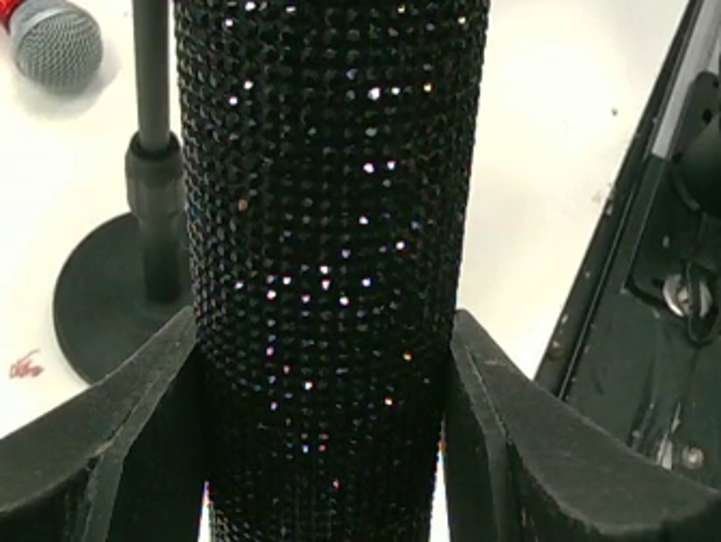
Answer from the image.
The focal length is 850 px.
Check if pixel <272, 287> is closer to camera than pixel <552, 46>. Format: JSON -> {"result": true}
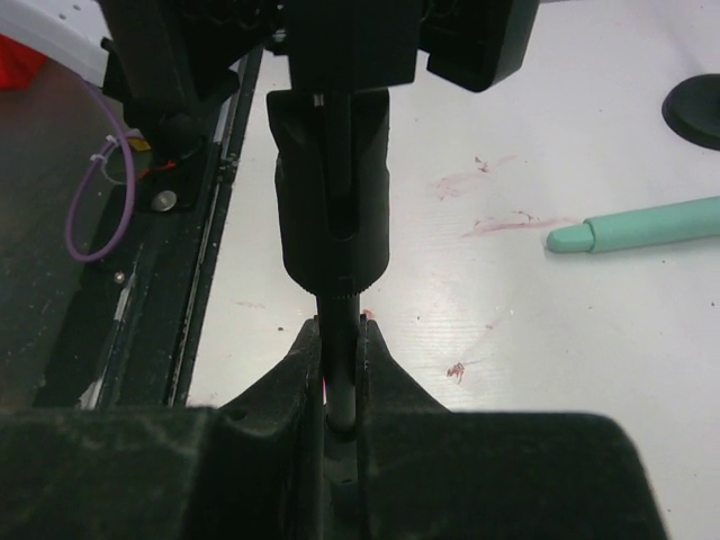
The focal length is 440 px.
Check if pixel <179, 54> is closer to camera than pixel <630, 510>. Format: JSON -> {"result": false}
